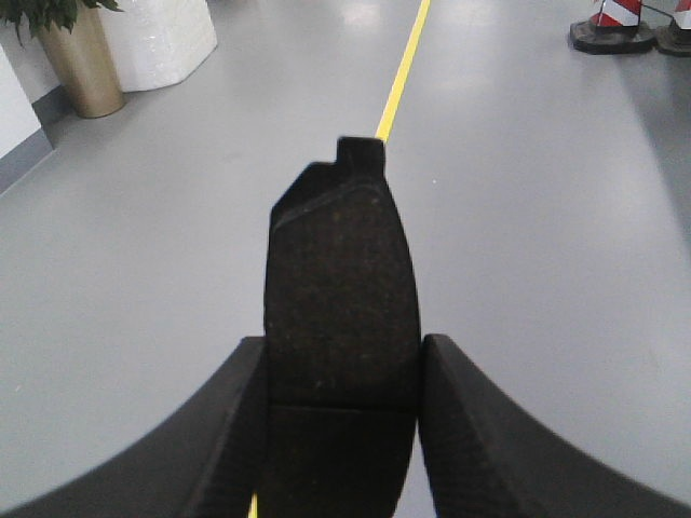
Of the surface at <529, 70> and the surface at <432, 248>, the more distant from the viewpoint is the surface at <529, 70>.
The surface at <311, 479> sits 0.4 feet from the camera.
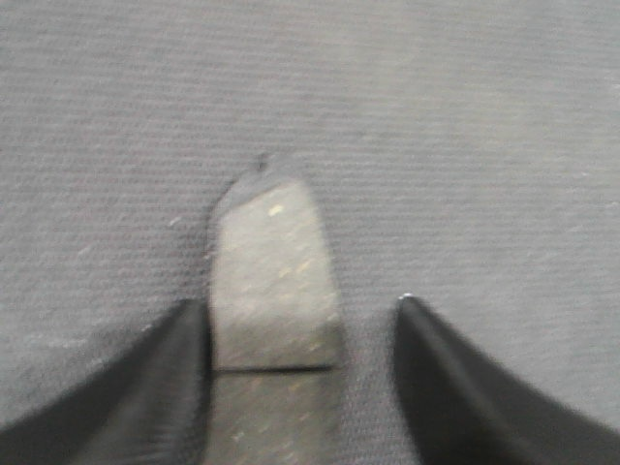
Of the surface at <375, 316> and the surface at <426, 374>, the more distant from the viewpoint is the surface at <375, 316>.
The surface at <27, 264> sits 0.4 feet from the camera.
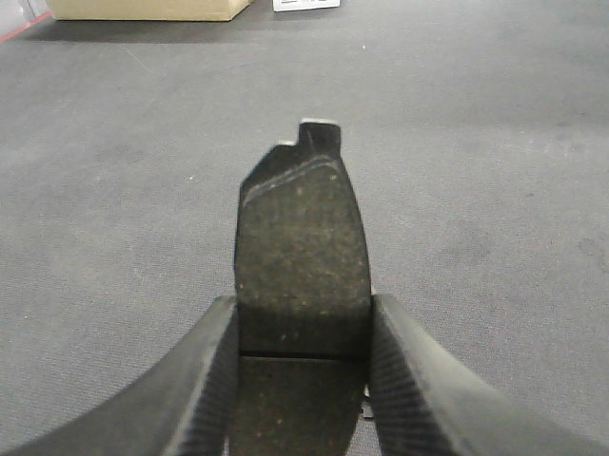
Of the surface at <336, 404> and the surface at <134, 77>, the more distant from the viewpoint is the surface at <134, 77>.
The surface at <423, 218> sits 1.5 feet from the camera.
